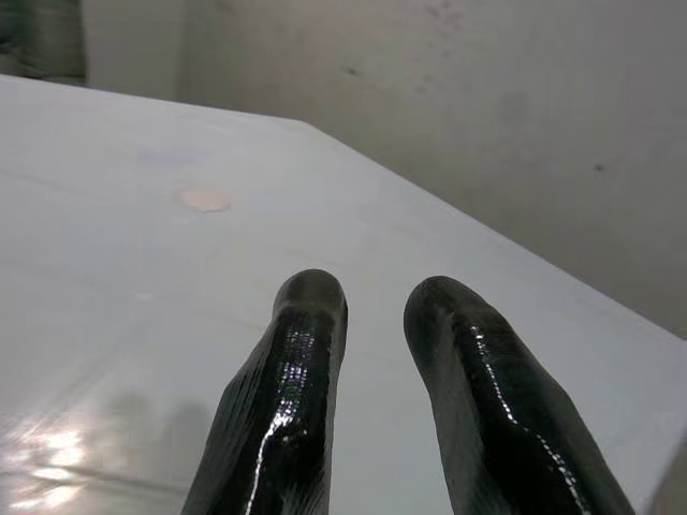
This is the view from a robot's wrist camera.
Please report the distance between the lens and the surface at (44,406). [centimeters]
Approximately 19.1 centimeters

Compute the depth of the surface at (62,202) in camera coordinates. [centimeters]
Approximately 34.3 centimeters

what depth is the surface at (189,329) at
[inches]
Approximately 10.2 inches

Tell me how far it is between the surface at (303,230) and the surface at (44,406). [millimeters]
Approximately 265 millimeters

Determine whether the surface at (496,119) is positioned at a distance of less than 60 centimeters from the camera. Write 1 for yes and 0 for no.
0

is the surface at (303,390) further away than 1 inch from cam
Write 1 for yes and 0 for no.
1

